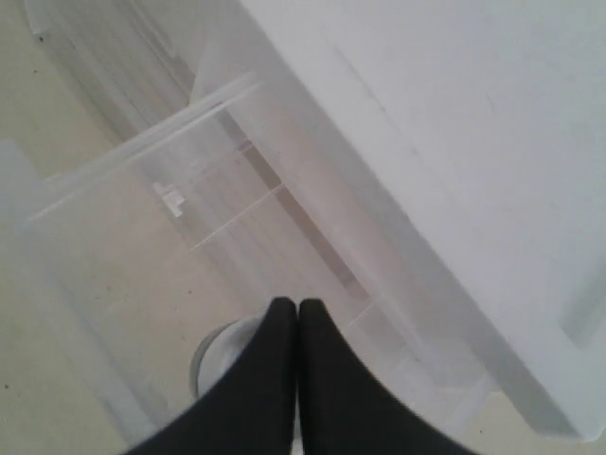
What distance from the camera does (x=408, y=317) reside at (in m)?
0.213

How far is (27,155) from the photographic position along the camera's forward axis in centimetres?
34.3

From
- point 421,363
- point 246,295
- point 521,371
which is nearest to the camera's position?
point 521,371

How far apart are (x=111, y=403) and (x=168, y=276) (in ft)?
0.295

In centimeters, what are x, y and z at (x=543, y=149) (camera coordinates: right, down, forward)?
(8.9, -2.2, 17.5)

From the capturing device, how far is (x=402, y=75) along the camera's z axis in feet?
0.540

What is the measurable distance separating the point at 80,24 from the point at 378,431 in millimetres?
302

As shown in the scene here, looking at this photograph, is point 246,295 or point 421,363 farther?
point 246,295

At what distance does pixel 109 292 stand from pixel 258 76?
23.3 centimetres

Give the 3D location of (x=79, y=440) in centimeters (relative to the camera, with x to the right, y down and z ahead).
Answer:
(-14.0, 14.7, 29.7)

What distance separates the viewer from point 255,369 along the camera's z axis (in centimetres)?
8.3

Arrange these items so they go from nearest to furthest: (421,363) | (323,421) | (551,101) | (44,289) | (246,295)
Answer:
(323,421), (551,101), (421,363), (44,289), (246,295)

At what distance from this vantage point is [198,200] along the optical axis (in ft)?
1.197

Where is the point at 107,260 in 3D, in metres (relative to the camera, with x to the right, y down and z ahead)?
(-0.140, 0.038, 0.337)

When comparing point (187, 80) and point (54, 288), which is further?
point (54, 288)

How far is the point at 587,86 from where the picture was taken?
0.643 ft

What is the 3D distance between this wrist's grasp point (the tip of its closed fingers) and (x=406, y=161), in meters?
0.066

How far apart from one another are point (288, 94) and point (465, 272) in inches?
3.15

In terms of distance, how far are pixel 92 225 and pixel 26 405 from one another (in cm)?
12.2

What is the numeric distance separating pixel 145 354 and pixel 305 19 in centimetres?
26.0

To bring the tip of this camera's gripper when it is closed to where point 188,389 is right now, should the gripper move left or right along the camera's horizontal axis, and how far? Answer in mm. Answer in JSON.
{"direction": "left", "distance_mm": 77}

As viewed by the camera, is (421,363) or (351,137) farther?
(421,363)

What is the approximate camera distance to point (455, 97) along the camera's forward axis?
170mm

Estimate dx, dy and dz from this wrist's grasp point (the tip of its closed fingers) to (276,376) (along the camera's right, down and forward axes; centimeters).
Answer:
(-0.4, -0.3, -3.9)

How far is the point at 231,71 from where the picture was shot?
6.96 inches

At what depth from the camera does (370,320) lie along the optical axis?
10.02 inches

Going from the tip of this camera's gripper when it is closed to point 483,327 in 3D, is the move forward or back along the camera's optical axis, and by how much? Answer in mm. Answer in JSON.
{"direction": "forward", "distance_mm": 25}
